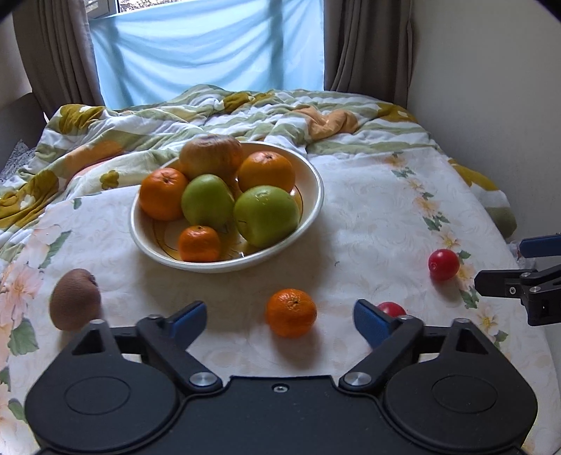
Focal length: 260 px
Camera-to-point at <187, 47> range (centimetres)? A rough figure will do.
104
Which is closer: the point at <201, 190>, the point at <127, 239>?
point at <201, 190>
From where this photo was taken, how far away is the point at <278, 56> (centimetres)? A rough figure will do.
114
